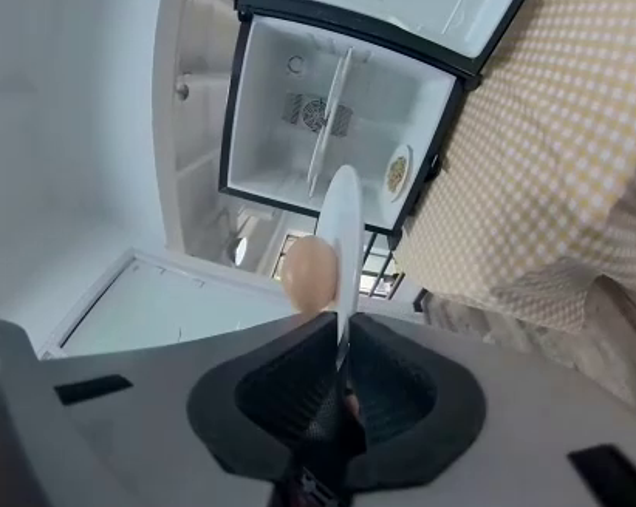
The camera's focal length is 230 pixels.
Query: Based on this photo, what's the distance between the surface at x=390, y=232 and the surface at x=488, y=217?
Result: approx 28.7cm
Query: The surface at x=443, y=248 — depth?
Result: 42.3cm.
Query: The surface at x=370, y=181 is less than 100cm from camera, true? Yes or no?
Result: yes
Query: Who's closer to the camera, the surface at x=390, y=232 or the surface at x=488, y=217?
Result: Should be the surface at x=488, y=217.
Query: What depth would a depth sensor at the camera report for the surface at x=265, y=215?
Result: 501.6cm.
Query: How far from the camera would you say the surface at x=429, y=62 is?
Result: It's roughly 30.2cm from the lens.
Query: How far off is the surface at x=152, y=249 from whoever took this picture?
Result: Its depth is about 179.2cm.
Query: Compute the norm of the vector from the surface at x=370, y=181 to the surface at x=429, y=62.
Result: 40.6cm or so.
